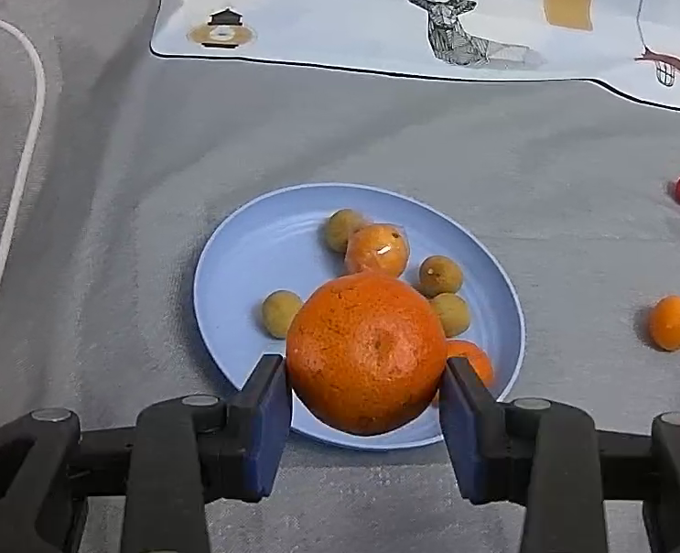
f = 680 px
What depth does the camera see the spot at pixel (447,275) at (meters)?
Around 0.418 meters.
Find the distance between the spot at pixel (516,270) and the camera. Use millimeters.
Around 462 millimeters.
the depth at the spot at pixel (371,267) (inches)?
Around 15.9 inches.
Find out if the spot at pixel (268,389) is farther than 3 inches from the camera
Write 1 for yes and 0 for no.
1
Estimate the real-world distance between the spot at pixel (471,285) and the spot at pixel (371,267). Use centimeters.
Around 7.0 centimeters.
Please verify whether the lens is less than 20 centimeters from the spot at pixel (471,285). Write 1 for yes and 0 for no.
0
